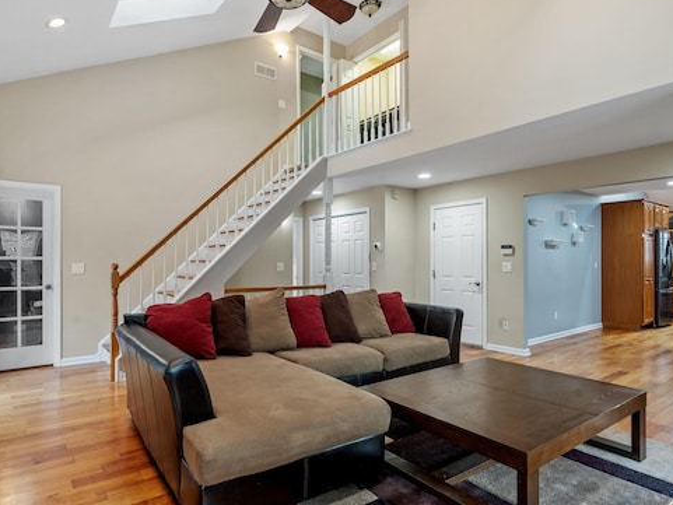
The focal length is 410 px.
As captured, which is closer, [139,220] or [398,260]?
[139,220]

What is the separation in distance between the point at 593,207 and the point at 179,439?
7578mm

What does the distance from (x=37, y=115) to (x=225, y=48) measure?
8.98 ft

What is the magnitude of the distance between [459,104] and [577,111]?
990 millimetres

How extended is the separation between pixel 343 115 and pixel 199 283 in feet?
9.43

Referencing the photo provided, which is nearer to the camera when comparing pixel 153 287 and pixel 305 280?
pixel 153 287

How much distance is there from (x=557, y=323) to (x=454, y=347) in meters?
3.37

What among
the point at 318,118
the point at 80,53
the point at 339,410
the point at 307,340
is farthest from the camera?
the point at 318,118

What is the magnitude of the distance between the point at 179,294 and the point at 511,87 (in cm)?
376

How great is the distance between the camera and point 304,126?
7.05 meters

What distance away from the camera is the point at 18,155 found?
13.9ft

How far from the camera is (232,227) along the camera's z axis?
542 centimetres

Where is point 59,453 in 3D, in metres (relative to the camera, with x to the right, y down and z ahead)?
(-1.69, 1.22, 2.37)

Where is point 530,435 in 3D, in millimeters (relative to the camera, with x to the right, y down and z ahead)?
(821, 781, 1793)

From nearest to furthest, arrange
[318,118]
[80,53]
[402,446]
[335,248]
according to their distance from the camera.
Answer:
1. [402,446]
2. [80,53]
3. [318,118]
4. [335,248]

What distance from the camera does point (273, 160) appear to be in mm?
6146

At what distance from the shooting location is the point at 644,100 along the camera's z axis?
10.1 feet

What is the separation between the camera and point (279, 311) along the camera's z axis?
331 cm

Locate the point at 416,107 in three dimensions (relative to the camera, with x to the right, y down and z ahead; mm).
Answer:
(788, -1461, 4289)

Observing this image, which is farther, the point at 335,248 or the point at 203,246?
the point at 335,248

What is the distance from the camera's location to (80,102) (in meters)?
4.62

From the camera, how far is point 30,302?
14.2 feet

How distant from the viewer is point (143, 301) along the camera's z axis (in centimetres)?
469
